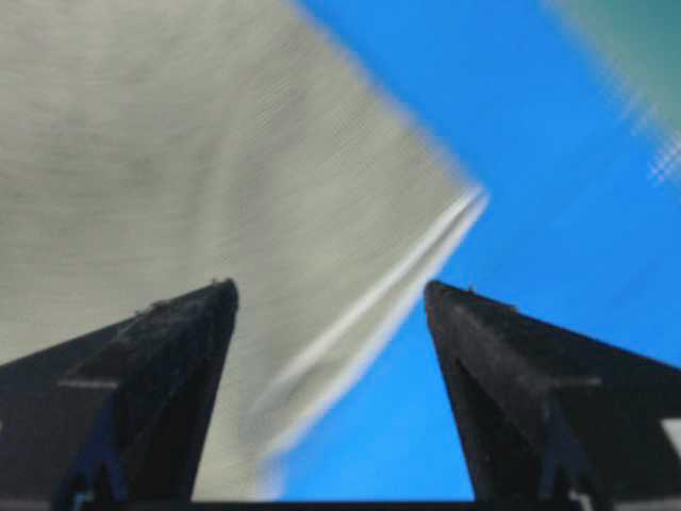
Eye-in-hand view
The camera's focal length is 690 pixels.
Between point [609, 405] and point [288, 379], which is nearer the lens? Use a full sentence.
Comparing how far point [288, 379] and point [609, 405] are from the camera, the nearer is point [609, 405].
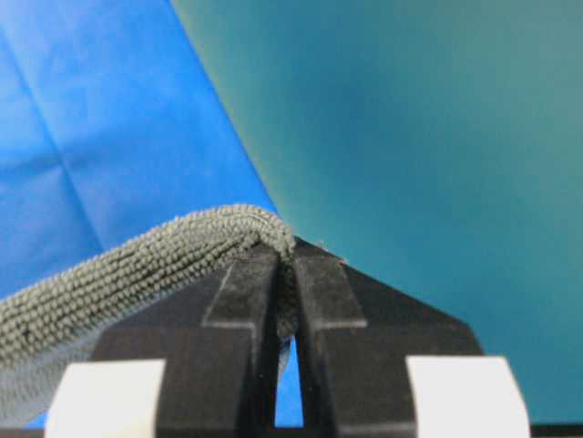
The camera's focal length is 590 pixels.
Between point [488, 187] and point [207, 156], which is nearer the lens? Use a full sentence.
Comparing how far point [207, 156] and point [488, 187] are from the camera, the nearer is point [488, 187].
